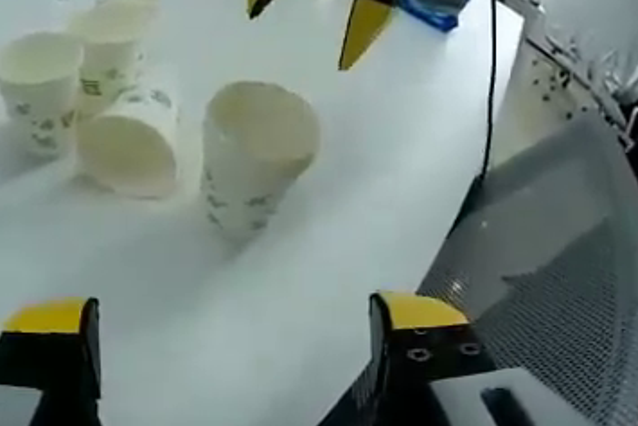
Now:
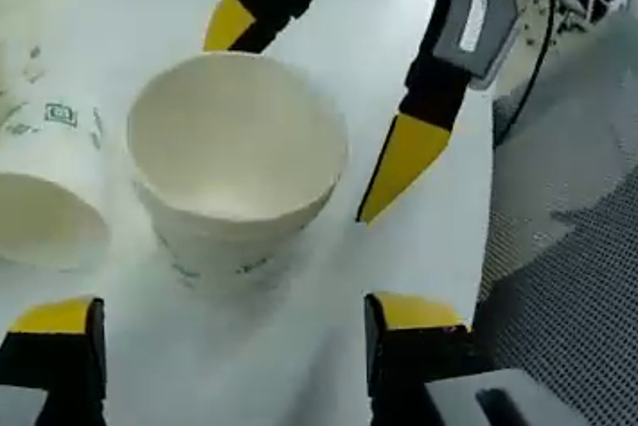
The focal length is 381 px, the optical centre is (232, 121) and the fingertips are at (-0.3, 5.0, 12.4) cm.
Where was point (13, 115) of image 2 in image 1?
[126, 92]
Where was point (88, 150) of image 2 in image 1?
[175, 127]
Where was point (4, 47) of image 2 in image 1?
[133, 46]
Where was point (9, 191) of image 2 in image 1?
[125, 132]
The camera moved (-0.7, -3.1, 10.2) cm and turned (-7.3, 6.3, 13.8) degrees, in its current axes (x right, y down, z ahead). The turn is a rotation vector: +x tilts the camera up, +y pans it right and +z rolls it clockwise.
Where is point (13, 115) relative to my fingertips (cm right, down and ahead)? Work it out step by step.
Match in image 1: (126, 92)
Lens distortion: too large to triangulate
Depth: about 16.3 cm
Right of the camera: about -10.6 cm
Down from the camera: about -0.3 cm
Offset = (right, down, depth) - fingertips = (-10.6, -0.3, 16.3) - (-0.3, 5.0, 12.4) = (-10.3, -5.3, 3.9) cm
Would closing now pinch that exact spot? no
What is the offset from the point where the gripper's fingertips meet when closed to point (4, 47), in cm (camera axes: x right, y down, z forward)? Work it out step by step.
Match in image 1: (133, 46)
Lens distortion: too large to triangulate
Depth: about 17.0 cm
Right of the camera: about -11.9 cm
Down from the camera: about -3.9 cm
Offset = (right, down, depth) - fingertips = (-11.9, -3.9, 17.0) - (-0.3, 5.0, 12.4) = (-11.6, -8.9, 4.6) cm
Would closing now pinch that exact spot? no
